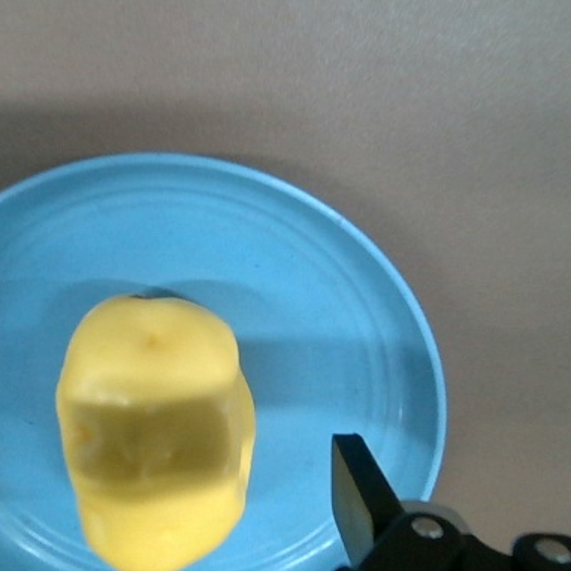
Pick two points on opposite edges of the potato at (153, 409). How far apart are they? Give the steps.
True size ≈ 9.2 cm
Edges: (125, 296), (192, 562)
Size in the image = √((192 − 125)² + (562 − 296)²) = 274 px
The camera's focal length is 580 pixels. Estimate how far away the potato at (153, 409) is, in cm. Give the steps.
Depth = focal length × true size / size in the image = 580 × 9.2 / 274 = 19.5 cm
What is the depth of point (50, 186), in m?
0.200
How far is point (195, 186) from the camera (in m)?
0.203
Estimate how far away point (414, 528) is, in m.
0.107
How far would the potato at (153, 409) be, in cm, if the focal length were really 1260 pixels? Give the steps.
Depth = focal length × true size / size in the image = 1260 × 9.2 / 274 = 42.3 cm
